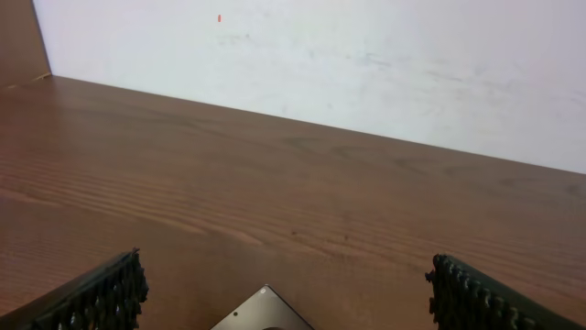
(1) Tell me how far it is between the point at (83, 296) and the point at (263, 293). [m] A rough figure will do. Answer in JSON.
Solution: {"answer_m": 0.21}
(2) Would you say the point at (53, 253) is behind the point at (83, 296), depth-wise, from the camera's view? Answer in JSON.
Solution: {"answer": true}
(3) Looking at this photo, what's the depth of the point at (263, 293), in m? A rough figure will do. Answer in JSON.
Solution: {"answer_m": 0.26}
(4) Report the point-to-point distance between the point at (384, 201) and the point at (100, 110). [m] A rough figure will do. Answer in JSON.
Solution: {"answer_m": 0.51}
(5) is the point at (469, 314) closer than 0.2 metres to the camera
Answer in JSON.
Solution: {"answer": true}
